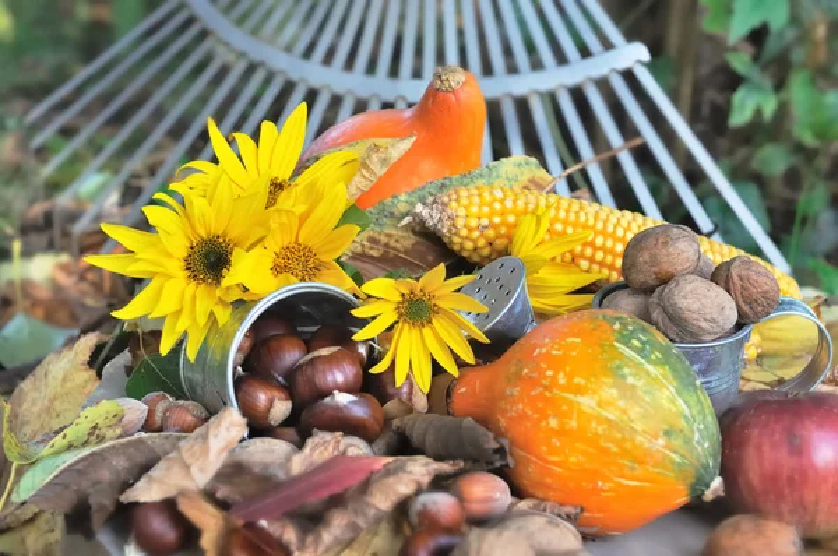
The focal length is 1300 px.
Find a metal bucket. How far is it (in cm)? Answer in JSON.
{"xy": [731, 352], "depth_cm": 51.5}
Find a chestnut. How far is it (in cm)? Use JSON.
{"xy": [345, 417], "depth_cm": 49.8}
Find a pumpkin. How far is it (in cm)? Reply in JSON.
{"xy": [599, 419], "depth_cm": 46.3}
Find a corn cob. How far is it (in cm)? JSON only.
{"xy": [504, 208], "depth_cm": 62.4}
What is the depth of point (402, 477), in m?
0.457
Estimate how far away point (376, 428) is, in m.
0.504
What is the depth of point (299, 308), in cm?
56.1
